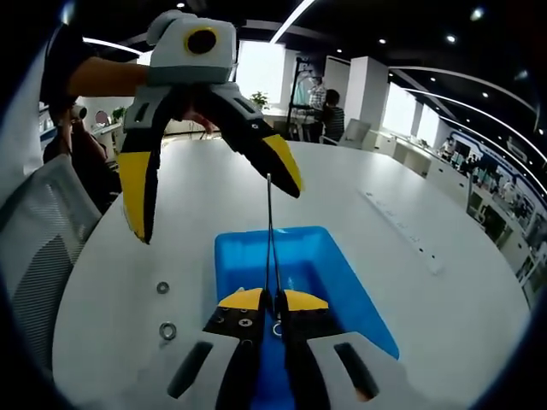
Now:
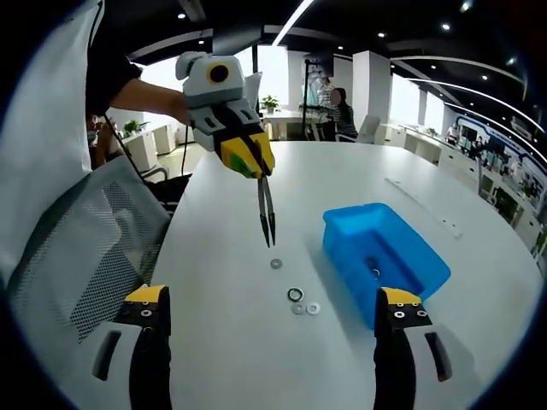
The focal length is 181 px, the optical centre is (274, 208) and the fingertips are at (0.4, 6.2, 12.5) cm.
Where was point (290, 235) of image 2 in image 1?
[192, 254]
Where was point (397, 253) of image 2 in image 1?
[330, 297]
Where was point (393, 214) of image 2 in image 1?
[332, 244]
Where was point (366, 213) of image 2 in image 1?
[291, 241]
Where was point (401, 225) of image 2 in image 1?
[338, 261]
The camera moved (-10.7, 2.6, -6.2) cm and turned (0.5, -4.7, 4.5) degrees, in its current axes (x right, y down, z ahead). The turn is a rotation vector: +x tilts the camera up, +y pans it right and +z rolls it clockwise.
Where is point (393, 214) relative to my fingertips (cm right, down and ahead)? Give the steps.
Same point in image 1: (332, 244)
Lens distortion: too large to triangulate
Depth by eye ≈ 23.9 cm
Right of the camera ≈ 18.6 cm
Down from the camera ≈ 0.9 cm
Offset = (right, down, depth) - fingertips = (18.6, 0.9, 23.9) - (0.4, 6.2, 12.5) = (18.2, -5.3, 11.4) cm
Would the fingertips close on that exact spot? no
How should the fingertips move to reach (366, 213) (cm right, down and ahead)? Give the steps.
Same point in image 1: (291, 241)
Lens distortion: too large to triangulate
Depth by eye ≈ 25.7 cm
Right of the camera ≈ 14.3 cm
Down from the camera ≈ 0.8 cm
Offset = (right, down, depth) - fingertips = (14.3, 0.8, 25.7) - (0.4, 6.2, 12.5) = (13.9, -5.4, 13.2) cm
Would the fingertips close on that exact spot? no
